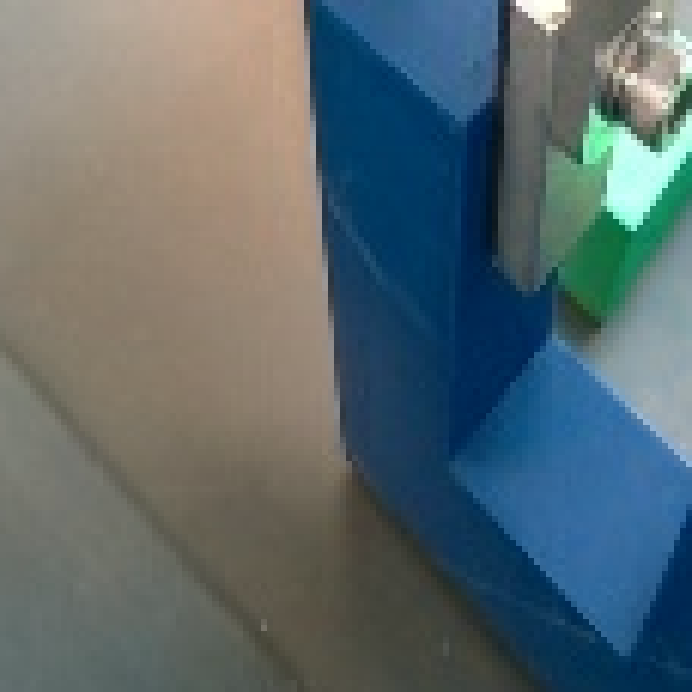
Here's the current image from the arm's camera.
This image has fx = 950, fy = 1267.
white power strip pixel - Can't see any white power strip
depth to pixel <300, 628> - 0.201 m
